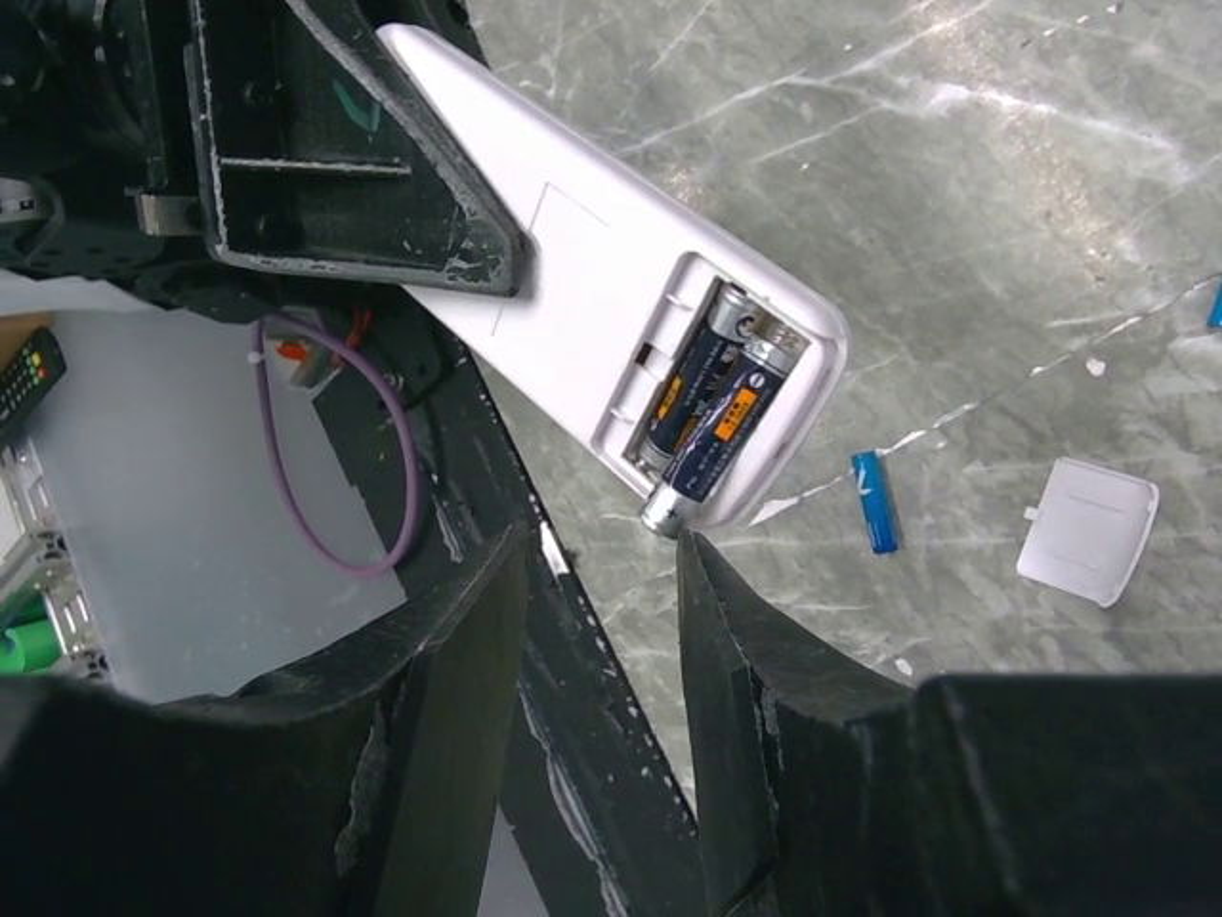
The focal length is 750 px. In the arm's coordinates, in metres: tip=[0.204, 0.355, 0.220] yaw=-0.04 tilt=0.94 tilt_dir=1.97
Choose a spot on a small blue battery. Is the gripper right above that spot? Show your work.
Small blue battery: at (867, 467)
Where the gripper would land: (852, 477)
Offset right in the image ≈ 0.006 m
Offset up in the image ≈ 0.005 m
Image right, in the arm's axes = (cos(yaw), sin(yaw)) = (cos(-0.04), sin(-0.04)) = (0.999, -0.040)
Image up, in the arm's axes = (-sin(yaw), cos(yaw)) = (0.040, 0.999)
Move = offset right * image right + offset up * image up = 0.006 * (0.999, -0.040) + 0.005 * (0.040, 0.999) = (0.006, 0.005) m
Target = tip + move = (0.204, 0.355) + (0.006, 0.005) = (0.210, 0.360) m
Distance to move = sqrt(0.006^2 + 0.005^2) = 0.008 m
Lined up (within 0.02 m)? 0.008 < 0.02, so yes
